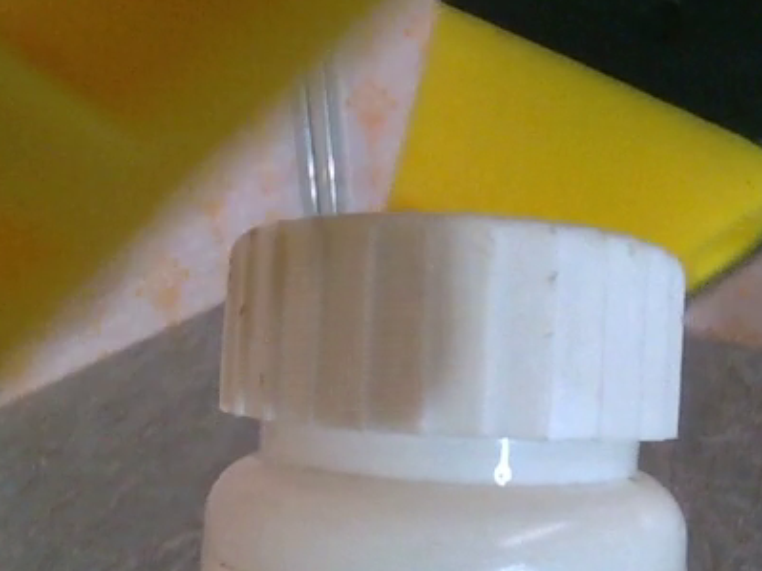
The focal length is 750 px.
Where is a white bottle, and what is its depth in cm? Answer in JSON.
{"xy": [444, 570], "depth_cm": 5.0}
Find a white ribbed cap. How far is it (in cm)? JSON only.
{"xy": [405, 323], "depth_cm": 5.1}
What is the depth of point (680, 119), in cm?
9.6
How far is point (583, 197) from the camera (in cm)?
9.9
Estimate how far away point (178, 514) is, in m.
0.404
